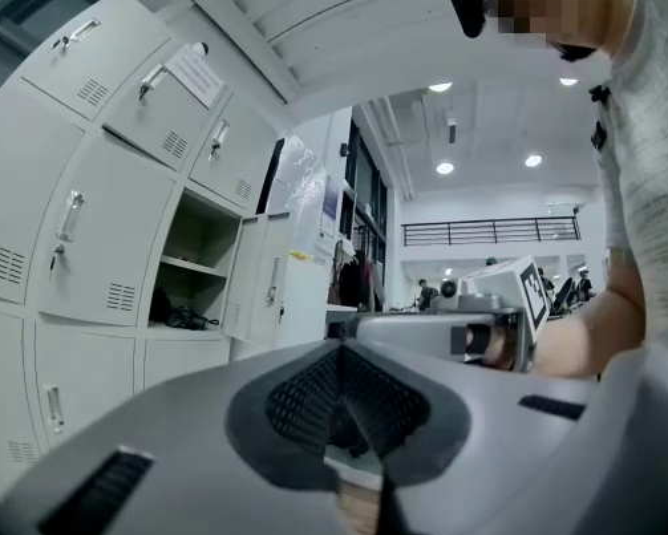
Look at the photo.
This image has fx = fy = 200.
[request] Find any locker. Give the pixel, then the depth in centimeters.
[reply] [198, 283], 78.1 cm
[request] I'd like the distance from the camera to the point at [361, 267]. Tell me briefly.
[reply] The point at [361, 267] sits about 214.6 cm away.
